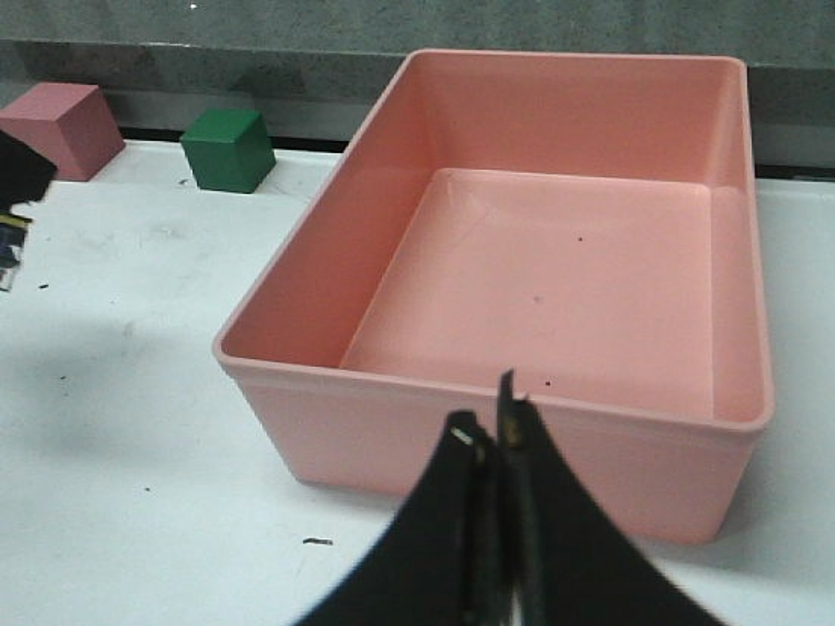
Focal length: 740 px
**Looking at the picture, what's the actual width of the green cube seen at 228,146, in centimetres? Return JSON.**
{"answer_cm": 6.6}

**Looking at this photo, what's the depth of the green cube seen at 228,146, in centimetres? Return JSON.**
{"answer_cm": 58.5}

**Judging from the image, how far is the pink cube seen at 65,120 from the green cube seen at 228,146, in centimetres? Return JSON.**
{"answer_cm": 14.6}

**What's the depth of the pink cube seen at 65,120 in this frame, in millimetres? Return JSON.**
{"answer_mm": 615}

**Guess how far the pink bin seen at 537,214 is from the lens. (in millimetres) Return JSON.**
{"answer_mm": 560}

